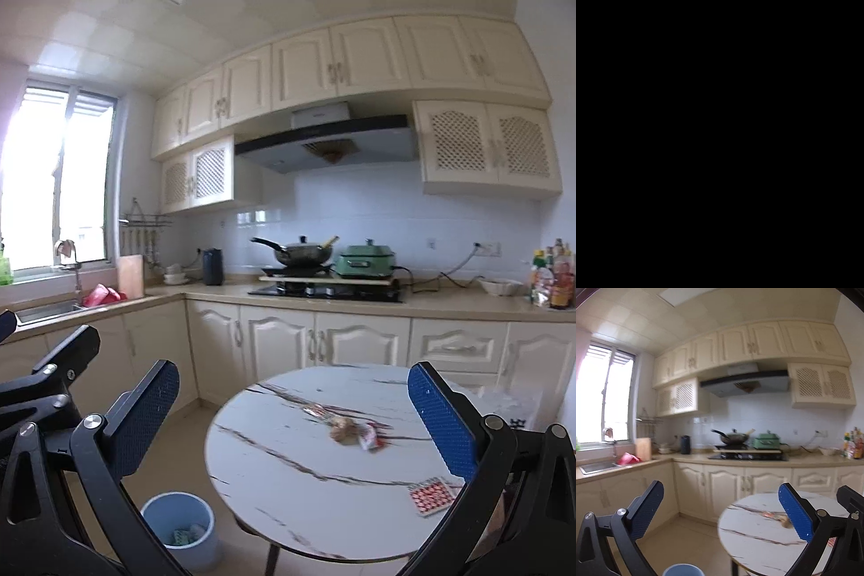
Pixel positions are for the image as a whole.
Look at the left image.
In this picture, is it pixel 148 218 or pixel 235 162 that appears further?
pixel 148 218

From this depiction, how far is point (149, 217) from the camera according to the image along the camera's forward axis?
177.1cm

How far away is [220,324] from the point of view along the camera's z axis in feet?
4.515

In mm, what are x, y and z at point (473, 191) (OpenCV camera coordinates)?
(937, -485, 1086)

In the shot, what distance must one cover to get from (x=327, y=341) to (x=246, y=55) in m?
1.720

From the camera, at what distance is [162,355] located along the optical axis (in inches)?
52.41

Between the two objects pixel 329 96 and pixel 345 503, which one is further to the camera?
pixel 329 96

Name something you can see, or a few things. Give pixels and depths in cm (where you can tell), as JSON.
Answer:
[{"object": "red checkered wrapper", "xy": [432, 494], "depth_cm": 24.9}, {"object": "wok", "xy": [299, 252], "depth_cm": 129.3}, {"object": "red-and-white wrapper", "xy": [370, 440], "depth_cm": 38.9}, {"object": "round marble table", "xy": [295, 487], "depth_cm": 30.4}, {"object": "green cooker", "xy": [365, 260], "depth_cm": 108.0}, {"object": "sink", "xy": [46, 310]}]

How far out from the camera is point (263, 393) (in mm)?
574

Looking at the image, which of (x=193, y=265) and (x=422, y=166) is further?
(x=193, y=265)

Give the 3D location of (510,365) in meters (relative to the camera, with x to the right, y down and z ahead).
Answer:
(0.855, 0.304, 0.765)

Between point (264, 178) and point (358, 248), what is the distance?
95.7cm

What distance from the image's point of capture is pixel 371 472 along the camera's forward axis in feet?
1.042

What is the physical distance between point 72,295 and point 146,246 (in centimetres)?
68.6

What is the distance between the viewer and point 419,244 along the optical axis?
1350 millimetres

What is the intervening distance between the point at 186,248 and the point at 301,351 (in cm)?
139.4

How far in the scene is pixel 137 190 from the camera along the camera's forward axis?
64.95 inches

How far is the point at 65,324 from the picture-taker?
83.4cm
